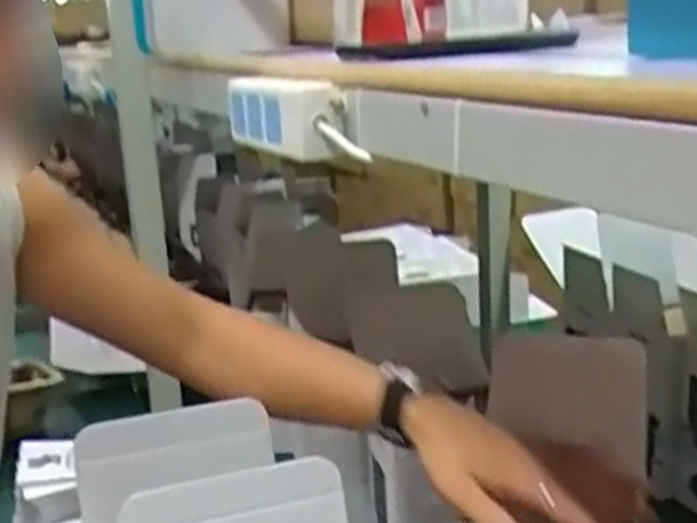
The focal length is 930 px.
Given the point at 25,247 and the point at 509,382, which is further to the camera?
the point at 509,382

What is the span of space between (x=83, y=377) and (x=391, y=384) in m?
0.950

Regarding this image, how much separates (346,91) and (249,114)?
0.344 feet

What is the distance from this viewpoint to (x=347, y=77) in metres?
0.612

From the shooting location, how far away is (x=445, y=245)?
2.027 meters

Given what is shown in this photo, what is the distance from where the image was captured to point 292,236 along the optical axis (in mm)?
1499

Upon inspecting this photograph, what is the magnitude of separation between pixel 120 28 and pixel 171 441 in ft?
2.062

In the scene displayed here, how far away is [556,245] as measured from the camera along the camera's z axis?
137.4 cm

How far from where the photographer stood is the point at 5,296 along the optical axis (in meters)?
0.654

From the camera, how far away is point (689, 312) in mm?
1148

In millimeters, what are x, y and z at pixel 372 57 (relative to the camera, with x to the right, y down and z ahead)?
(15, -131, 601)

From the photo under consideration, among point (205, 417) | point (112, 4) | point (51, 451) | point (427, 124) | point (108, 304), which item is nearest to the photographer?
point (427, 124)

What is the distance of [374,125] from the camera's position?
58.2cm

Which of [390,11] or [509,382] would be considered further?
[509,382]

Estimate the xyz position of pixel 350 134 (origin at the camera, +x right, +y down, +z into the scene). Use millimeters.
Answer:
(1, -83, 614)

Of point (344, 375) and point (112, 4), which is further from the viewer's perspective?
point (112, 4)

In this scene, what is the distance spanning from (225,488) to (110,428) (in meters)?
0.136

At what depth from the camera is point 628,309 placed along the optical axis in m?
1.229

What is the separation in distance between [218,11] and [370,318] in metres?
0.389

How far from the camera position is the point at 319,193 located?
9.590 feet

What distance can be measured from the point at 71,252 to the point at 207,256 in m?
1.351

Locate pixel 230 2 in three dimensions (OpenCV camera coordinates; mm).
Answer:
(-130, -283, 1017)

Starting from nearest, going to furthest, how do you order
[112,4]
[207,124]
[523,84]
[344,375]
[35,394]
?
[523,84] → [344,375] → [112,4] → [35,394] → [207,124]
